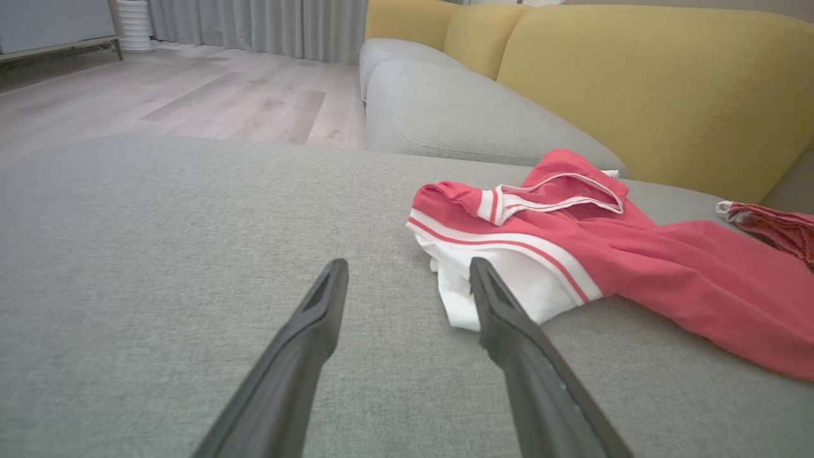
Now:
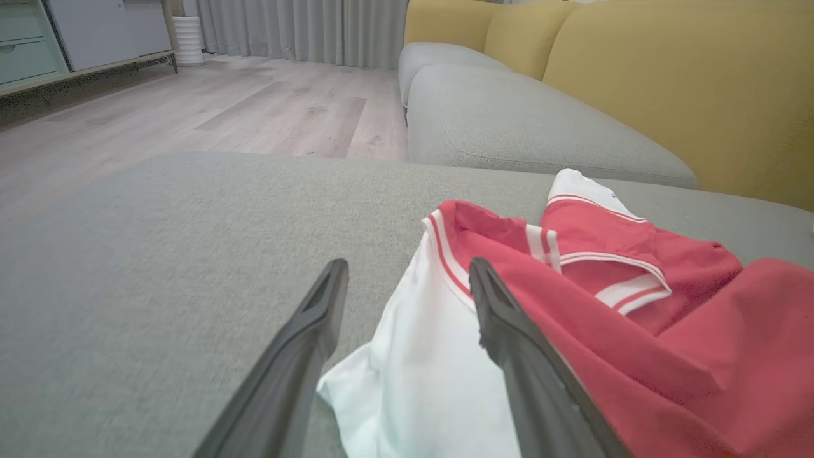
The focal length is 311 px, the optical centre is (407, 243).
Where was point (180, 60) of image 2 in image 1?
[125, 46]
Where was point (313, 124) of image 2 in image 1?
[270, 116]
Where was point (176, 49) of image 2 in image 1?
[121, 35]
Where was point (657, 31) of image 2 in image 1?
[595, 35]
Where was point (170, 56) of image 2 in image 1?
[114, 42]
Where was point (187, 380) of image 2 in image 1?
[109, 336]
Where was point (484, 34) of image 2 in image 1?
[444, 33]
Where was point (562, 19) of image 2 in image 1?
[514, 21]
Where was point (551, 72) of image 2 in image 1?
[504, 72]
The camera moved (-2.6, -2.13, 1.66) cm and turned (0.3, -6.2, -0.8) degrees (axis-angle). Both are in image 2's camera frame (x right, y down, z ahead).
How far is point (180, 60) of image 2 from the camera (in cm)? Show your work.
Match in image 1: (125, 46)
Lens distortion: too large to triangulate
Estimated depth ≈ 243.8 cm
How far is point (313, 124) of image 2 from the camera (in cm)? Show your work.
Match in image 1: (270, 116)
Lens distortion: small
Corrected for the turn = (270, 116) rotated by (-0.3, 6.2, 0.8) degrees = (310, 121)
Shift in x = 310 − 313 = -3 px, too small to triangulate
Estimated depth ≈ 161.0 cm
